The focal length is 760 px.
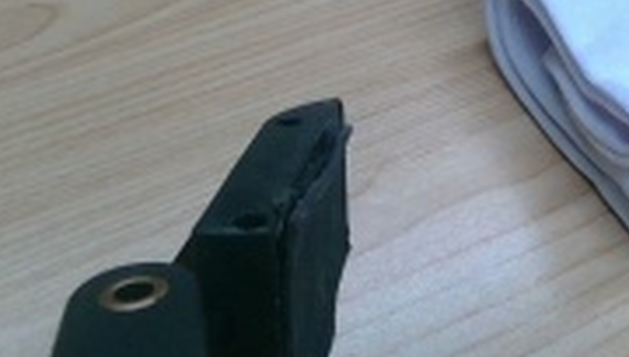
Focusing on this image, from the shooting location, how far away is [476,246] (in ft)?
0.615

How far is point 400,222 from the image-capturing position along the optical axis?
190 mm

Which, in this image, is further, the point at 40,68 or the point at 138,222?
the point at 40,68

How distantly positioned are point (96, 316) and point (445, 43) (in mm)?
183

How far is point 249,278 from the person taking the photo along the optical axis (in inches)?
2.85

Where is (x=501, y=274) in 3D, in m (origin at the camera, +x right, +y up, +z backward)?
(0.046, -0.024, -0.183)

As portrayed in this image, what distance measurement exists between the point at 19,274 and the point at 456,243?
0.098 meters

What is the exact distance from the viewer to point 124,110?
206 millimetres

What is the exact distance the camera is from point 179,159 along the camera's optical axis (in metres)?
0.198

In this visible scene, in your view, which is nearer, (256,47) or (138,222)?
(138,222)

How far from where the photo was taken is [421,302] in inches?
6.98

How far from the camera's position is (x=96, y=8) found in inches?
9.00

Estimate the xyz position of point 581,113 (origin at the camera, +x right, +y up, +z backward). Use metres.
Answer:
(0.069, 0.017, -0.188)

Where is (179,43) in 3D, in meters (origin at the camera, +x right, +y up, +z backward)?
(-0.037, 0.039, -0.223)

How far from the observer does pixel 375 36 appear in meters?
0.232

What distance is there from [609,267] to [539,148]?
40mm

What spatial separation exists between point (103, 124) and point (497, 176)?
103mm

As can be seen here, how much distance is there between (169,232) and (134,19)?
7.4 cm

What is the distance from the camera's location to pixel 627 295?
0.181 m

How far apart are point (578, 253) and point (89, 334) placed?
0.491ft
